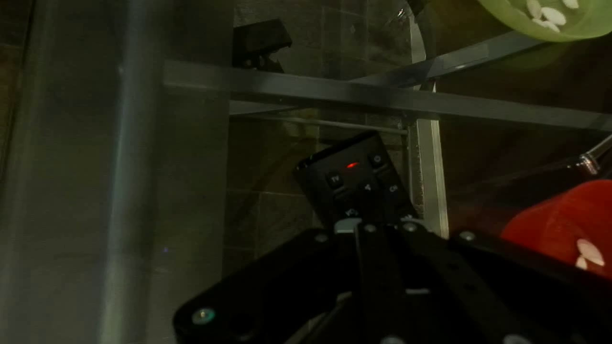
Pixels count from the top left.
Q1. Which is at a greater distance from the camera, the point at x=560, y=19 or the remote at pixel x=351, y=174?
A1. The point at x=560, y=19.

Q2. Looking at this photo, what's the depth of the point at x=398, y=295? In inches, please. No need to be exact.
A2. 3 in.

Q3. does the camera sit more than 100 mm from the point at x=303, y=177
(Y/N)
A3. Y.

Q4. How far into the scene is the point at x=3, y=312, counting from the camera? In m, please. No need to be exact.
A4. 0.15 m.

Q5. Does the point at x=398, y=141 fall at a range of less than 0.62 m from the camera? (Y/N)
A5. N.

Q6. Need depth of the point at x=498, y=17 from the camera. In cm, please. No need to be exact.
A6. 26 cm.

